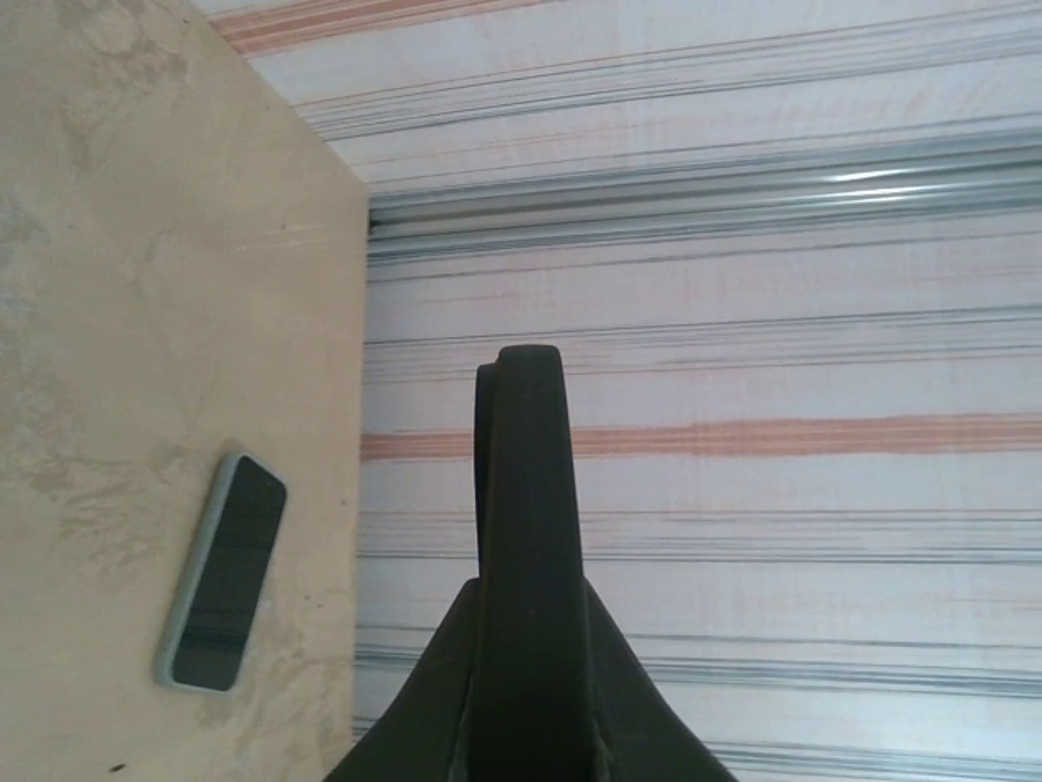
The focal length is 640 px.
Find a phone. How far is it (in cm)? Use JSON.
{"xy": [201, 655], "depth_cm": 39.1}
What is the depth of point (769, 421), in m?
0.63
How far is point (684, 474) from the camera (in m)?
0.64
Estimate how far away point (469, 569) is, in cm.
67.4
